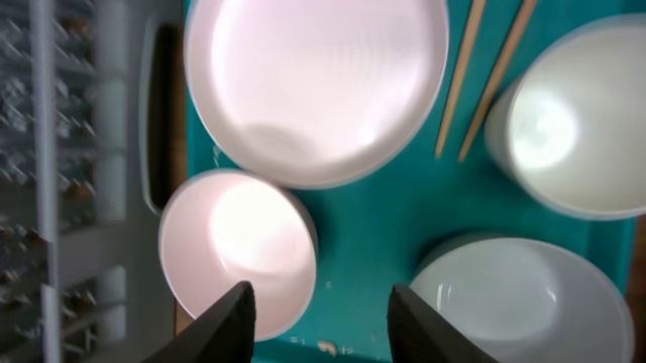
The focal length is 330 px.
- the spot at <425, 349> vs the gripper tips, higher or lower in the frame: lower
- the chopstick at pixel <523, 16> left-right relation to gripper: right
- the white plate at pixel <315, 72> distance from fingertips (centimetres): 18.6
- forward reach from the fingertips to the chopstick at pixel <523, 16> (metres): 0.151
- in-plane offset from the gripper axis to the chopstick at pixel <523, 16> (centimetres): right 12.3, then up 8.0
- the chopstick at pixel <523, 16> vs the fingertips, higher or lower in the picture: higher
